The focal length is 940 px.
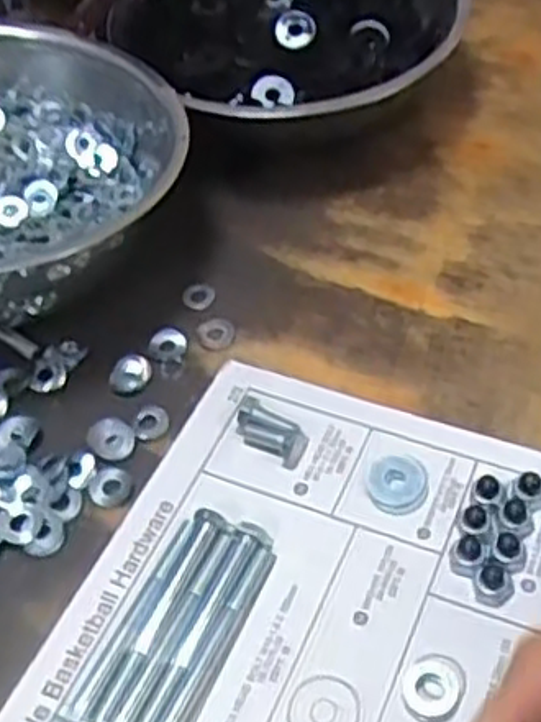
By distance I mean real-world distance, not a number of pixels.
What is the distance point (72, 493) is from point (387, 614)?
172 millimetres

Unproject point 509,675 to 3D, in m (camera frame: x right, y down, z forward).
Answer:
(0.085, 0.112, 0.335)

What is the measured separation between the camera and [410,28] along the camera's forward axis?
2.279ft

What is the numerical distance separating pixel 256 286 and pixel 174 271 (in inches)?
2.01

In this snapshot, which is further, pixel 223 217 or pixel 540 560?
pixel 223 217

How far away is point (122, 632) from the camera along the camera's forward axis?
0.440 m

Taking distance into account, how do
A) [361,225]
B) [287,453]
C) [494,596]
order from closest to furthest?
[494,596]
[287,453]
[361,225]

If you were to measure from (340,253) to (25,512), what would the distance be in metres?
0.244

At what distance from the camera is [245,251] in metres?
0.606

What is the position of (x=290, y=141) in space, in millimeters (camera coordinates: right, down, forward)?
(14, -148, 637)

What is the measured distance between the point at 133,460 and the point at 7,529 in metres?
0.070

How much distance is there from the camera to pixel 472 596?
1.419 ft

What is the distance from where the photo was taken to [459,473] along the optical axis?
1.565 ft

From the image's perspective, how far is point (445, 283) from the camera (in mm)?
574

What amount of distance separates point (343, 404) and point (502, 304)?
4.78 inches

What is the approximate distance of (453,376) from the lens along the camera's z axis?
523 millimetres

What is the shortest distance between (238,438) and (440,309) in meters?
0.150

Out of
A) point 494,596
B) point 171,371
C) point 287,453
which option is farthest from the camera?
point 171,371

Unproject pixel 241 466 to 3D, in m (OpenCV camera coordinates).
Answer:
(-0.015, 0.055, 0.495)

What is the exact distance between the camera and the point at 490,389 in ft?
1.688

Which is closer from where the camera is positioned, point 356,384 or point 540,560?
point 540,560

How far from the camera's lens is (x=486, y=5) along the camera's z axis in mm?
746

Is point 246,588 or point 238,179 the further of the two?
point 238,179
